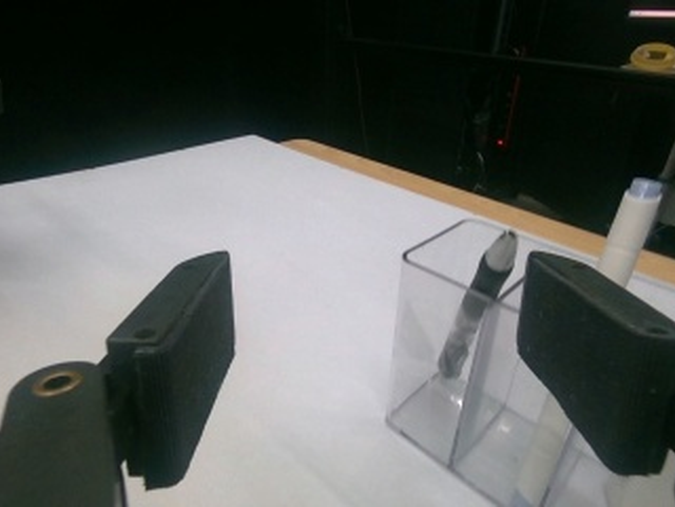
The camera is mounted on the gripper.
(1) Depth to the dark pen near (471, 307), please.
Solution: 18.0 centimeters
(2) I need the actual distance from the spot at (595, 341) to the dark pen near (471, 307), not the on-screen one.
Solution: 10.4 centimeters
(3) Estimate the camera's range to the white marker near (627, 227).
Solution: 18.1 centimeters
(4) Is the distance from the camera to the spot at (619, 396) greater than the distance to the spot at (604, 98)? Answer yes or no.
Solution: no
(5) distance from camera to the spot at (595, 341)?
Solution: 7.6 centimeters
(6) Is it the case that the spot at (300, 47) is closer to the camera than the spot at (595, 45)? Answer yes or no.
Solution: yes
